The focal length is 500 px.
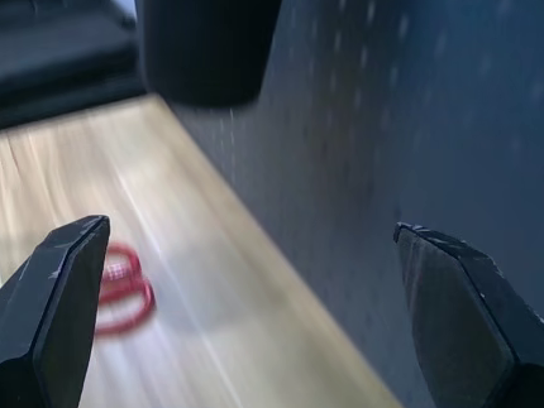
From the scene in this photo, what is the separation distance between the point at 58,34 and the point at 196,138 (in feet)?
1.96

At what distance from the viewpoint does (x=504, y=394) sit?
0.278ft

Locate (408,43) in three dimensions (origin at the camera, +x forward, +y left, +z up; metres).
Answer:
(0.245, -0.063, 0.075)

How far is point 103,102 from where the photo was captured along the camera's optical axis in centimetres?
90.2

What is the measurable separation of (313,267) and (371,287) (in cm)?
7.4

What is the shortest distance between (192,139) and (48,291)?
0.51 m

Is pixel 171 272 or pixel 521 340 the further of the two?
pixel 171 272

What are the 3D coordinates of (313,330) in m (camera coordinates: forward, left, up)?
(0.389, -0.030, -0.096)

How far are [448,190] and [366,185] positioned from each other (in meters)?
0.06

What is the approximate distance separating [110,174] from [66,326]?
46.5cm

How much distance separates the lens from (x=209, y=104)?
0.24 m

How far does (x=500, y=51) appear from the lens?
20.4 cm

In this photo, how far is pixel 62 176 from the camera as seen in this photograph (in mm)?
528

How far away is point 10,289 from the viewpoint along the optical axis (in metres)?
0.09

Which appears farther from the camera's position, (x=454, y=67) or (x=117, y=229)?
(x=117, y=229)

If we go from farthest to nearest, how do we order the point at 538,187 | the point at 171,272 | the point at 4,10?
the point at 4,10
the point at 171,272
the point at 538,187

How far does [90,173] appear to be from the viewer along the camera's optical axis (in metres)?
0.53

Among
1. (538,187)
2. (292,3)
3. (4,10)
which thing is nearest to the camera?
(538,187)

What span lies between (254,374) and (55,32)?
900mm

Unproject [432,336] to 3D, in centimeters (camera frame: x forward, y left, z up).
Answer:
(10.9, -3.3, -2.8)

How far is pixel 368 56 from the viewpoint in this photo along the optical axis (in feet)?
0.89

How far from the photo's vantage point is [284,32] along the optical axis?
339mm

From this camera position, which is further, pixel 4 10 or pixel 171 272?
pixel 4 10
